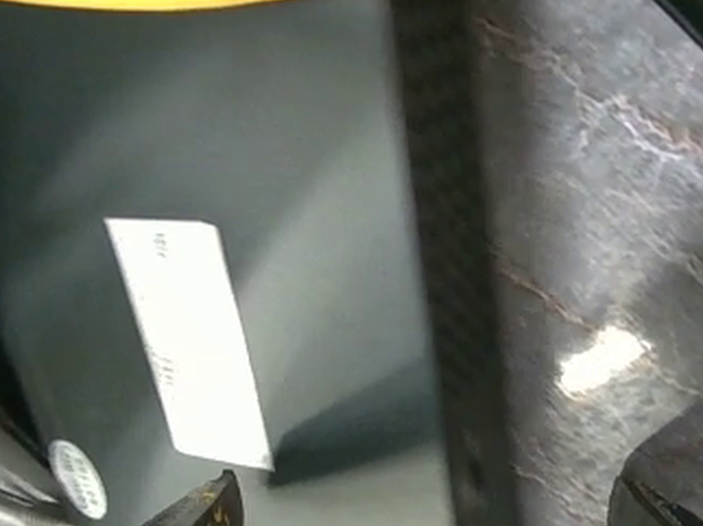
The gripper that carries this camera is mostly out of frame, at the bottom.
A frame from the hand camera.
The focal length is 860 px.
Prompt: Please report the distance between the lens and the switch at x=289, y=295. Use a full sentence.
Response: Seen from the camera, the switch at x=289, y=295 lies at a depth of 12.9 cm.

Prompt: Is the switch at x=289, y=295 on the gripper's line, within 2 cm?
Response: no

